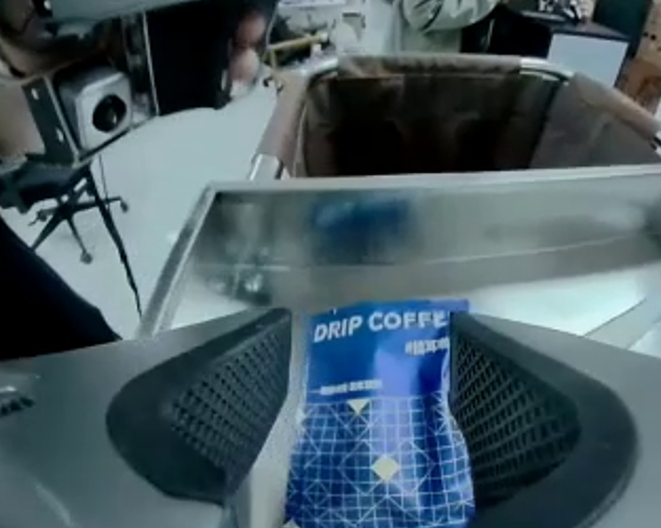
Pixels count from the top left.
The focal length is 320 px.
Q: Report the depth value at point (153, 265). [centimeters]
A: Approximately 198.7 cm.
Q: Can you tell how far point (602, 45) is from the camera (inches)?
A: 29.2 in or so.
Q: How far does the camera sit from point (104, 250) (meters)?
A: 2.035 m.
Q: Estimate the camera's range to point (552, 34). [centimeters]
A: The camera is 74.2 cm from point (552, 34).
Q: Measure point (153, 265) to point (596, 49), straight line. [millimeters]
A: roughly 2593 mm
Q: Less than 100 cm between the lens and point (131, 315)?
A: no
